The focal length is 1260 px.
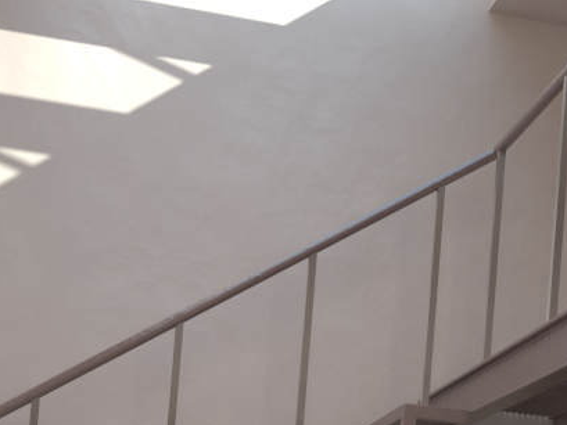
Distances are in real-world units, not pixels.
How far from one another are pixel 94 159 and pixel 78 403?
1167 millimetres

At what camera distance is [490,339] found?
17.7ft

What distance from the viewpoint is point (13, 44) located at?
6.49 m

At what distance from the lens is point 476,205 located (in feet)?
21.7

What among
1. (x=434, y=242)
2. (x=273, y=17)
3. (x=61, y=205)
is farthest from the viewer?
(x=273, y=17)

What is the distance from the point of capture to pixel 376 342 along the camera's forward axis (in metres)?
6.34

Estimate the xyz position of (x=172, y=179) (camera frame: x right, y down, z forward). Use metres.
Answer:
(-0.53, -0.14, 6.42)

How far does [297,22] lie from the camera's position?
22.1 feet

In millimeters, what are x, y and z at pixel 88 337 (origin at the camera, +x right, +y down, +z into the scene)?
(-930, 583, 6132)

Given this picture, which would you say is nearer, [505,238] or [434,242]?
[434,242]

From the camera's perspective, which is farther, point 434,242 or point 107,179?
point 107,179

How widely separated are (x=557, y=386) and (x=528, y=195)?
1.45 metres

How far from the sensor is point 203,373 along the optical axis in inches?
243

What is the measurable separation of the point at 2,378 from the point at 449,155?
98.1 inches

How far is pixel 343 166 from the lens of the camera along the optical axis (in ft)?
21.6

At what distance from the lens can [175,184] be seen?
6416mm

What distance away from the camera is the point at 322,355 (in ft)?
20.6

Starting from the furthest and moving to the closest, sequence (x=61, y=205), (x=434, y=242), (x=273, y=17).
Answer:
(x=273, y=17), (x=61, y=205), (x=434, y=242)

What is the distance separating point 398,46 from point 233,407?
202 cm

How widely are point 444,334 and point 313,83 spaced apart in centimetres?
138

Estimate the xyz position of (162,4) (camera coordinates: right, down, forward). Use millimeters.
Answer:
(-569, -947, 6663)

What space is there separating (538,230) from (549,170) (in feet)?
1.05

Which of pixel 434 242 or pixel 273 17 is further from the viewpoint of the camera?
pixel 273 17
